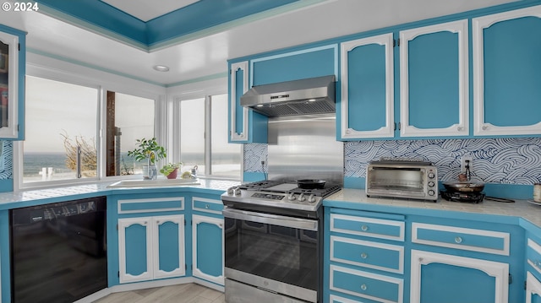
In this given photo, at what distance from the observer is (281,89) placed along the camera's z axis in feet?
7.39

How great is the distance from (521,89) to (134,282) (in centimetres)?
343

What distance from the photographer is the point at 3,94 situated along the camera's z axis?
6.63 ft

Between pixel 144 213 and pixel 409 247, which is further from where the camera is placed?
pixel 144 213

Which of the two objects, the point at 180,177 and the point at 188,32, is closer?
the point at 188,32

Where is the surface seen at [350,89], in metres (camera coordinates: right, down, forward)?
(0.66, -0.51, 2.18)

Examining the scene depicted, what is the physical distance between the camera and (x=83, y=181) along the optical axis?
2.85 metres

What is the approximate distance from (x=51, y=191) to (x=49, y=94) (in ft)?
3.36

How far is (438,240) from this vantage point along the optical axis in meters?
1.58

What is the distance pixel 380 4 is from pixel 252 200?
1.64 meters

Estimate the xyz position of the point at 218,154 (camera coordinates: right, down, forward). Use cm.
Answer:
(-66, 3, 336)

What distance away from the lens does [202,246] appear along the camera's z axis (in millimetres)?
2527

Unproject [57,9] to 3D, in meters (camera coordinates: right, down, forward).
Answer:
(-1.51, -1.01, 1.87)

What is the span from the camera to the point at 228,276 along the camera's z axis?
7.29 ft

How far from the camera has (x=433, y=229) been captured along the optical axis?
1.59m

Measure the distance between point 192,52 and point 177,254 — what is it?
197cm

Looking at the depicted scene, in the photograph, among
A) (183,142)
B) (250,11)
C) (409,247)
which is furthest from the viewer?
(183,142)

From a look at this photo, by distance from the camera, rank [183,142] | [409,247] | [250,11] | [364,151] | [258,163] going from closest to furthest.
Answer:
1. [409,247]
2. [250,11]
3. [364,151]
4. [258,163]
5. [183,142]

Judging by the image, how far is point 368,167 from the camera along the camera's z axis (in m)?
2.01

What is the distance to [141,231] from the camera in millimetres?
2473

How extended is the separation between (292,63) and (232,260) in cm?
180

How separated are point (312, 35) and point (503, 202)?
6.01 feet

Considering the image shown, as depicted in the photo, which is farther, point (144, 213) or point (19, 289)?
point (144, 213)
